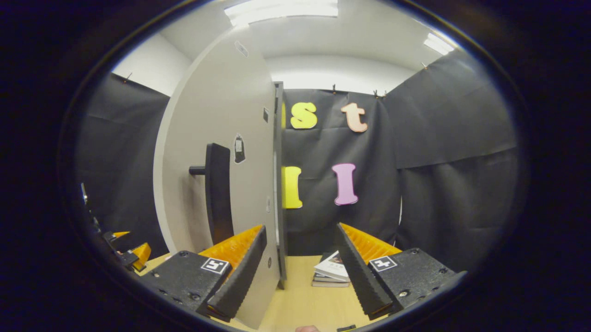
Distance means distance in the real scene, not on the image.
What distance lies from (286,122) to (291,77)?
1.915 feet

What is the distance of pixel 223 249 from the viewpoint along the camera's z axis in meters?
0.094

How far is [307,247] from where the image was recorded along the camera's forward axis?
35.43 inches

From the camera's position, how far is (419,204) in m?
0.688

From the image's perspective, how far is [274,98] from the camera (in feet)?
1.473

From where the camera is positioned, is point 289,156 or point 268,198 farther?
point 289,156

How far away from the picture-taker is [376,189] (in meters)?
0.924

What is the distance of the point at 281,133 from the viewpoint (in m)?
0.462

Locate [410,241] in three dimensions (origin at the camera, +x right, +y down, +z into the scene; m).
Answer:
(0.815, 0.585, 0.699)

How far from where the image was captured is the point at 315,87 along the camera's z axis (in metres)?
1.085

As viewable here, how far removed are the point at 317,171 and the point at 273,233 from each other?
63.7cm

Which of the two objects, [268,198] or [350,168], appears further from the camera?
[350,168]

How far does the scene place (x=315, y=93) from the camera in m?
1.065

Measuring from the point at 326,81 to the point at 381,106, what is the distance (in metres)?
0.543

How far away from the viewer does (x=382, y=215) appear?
0.899 metres

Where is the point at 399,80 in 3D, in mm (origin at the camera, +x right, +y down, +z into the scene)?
(1054, -1044, 960)

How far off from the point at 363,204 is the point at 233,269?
101.2 cm

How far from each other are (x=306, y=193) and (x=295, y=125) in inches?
21.35

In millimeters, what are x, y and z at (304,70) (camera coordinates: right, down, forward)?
(81, -1083, 1118)

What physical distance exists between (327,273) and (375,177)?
0.759 metres

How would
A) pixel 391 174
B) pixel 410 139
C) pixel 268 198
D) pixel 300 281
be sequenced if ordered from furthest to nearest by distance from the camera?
1. pixel 391 174
2. pixel 410 139
3. pixel 300 281
4. pixel 268 198

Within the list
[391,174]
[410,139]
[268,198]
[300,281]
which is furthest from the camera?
[391,174]

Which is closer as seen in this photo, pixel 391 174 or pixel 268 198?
pixel 268 198
